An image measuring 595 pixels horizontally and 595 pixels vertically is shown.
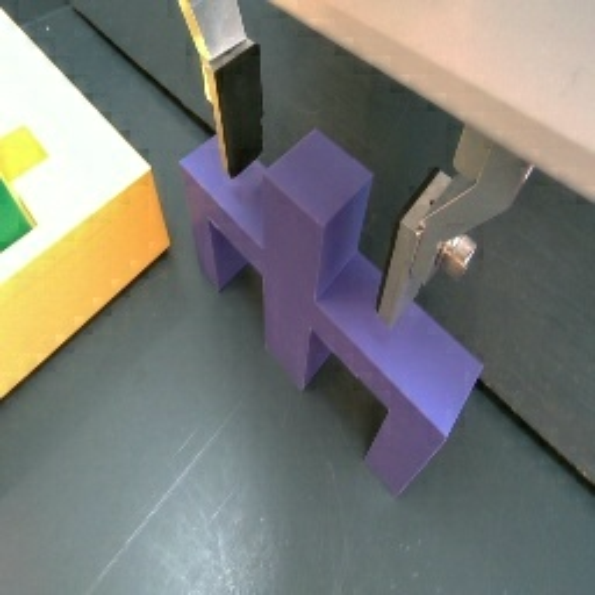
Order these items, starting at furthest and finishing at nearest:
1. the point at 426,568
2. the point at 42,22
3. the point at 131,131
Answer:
the point at 42,22 > the point at 131,131 > the point at 426,568

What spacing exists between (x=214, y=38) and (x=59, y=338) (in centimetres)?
15.3

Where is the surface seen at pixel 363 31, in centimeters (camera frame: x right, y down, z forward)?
(1.5, -4.1, 7.4)

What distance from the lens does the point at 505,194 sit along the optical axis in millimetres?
89

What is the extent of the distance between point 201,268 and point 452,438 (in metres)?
0.169

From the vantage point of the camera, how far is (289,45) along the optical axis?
25.0cm

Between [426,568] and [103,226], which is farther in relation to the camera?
[103,226]

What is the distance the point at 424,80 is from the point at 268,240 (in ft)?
0.310

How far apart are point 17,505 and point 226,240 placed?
5.67 inches

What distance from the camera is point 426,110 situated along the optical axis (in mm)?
209

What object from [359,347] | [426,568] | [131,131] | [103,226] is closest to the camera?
[359,347]

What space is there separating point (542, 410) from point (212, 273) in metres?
0.193

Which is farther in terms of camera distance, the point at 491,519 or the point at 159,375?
the point at 159,375

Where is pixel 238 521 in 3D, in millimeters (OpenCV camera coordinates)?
(-26, 82, 175)

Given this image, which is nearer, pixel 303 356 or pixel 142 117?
pixel 303 356

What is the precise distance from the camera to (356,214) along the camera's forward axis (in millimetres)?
143

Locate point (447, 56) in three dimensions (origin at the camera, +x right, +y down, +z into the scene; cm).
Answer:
(2.8, -3.2, 6.4)

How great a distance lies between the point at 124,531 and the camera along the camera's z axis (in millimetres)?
171

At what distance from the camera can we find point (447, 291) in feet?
0.684

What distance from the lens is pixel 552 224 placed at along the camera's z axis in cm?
18.3

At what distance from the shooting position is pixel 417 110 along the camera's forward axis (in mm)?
211

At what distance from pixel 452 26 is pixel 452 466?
174mm

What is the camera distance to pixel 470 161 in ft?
0.310
